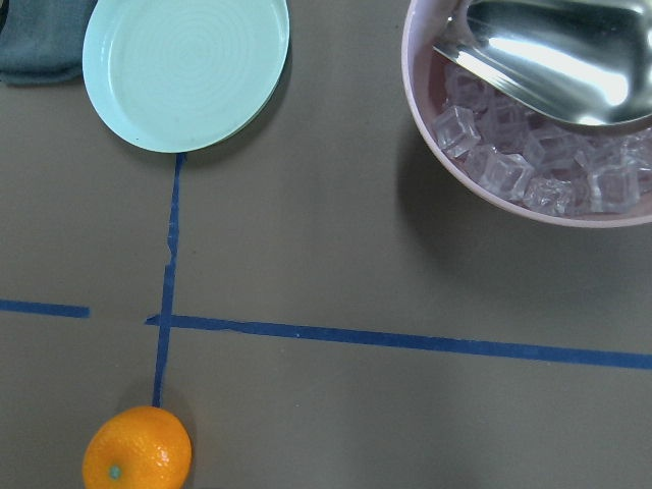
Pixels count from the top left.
(1) Please give distance of point 215,455 from point 545,267. (in m)
Solution: 0.288m
(2) Which of point 91,28 and point 479,308 is the camera farther from?
Solution: Point 91,28
(3) Let me know whether point 1,366 is farther from the camera than 0.26m. Reply YES or NO.
Solution: YES
(4) Work out how far point 545,267 is from the camera's viewpoint. (in m)
Solution: 0.335m
(5) is the camera less than 0.6m away from point 215,455
Reply YES or NO.
Solution: YES
